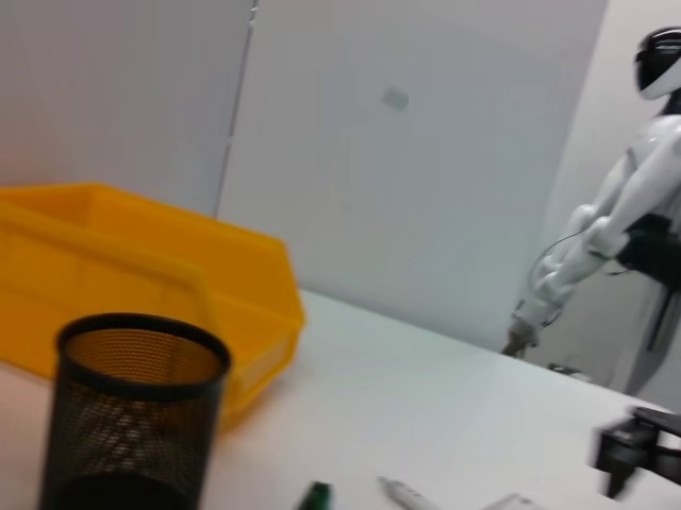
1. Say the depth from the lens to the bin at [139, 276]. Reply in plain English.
From the lens, the bin at [139, 276] is about 41.1 centimeters away.
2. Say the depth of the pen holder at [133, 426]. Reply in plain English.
From the lens, the pen holder at [133, 426] is about 28.2 centimeters away.
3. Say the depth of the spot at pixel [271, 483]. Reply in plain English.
From the lens, the spot at pixel [271, 483] is about 40.7 centimeters away.
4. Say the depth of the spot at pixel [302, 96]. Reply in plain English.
From the lens, the spot at pixel [302, 96] is about 80.1 centimeters away.
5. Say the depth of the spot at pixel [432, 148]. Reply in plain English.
From the lens, the spot at pixel [432, 148] is about 78.0 centimeters away.
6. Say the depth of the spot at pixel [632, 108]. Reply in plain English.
From the lens, the spot at pixel [632, 108] is about 234.5 centimeters away.
